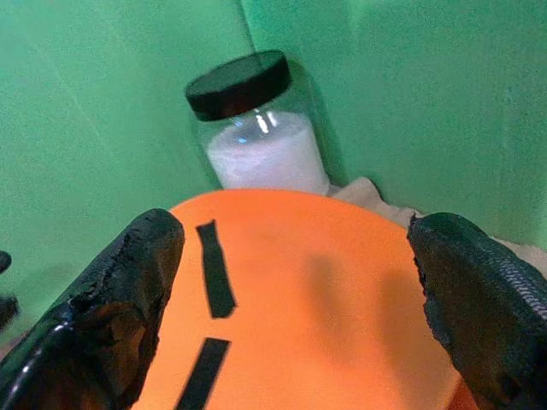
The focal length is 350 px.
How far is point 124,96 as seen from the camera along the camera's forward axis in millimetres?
356

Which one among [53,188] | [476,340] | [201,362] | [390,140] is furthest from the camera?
[53,188]

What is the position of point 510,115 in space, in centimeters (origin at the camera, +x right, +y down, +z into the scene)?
(14.0, -5.0, 20.4)

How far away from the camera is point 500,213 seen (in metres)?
0.25

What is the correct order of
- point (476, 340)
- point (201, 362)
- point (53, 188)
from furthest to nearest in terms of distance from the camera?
point (53, 188), point (201, 362), point (476, 340)

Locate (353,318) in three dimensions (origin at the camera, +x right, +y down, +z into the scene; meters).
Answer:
(0.045, 0.066, 0.193)

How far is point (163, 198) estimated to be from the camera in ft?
1.33

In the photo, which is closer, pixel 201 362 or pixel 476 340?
pixel 476 340

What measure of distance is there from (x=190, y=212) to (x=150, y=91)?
146 millimetres

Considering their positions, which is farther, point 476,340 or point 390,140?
point 390,140

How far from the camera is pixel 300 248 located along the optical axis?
0.25 metres

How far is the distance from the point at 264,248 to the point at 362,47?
0.17 m

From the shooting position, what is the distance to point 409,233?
10.3cm

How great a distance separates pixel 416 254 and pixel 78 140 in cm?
35.6

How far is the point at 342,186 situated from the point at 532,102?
21.3cm

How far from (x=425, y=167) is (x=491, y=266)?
0.745 feet

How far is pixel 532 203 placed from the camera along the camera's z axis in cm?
22.4

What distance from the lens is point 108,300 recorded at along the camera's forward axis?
63 mm

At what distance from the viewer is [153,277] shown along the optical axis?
0.08 metres

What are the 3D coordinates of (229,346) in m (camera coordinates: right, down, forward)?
(-0.027, 0.089, 0.211)

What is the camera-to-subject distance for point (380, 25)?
9.43 inches

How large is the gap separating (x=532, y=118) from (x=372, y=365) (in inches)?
6.42

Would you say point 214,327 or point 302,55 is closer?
point 214,327
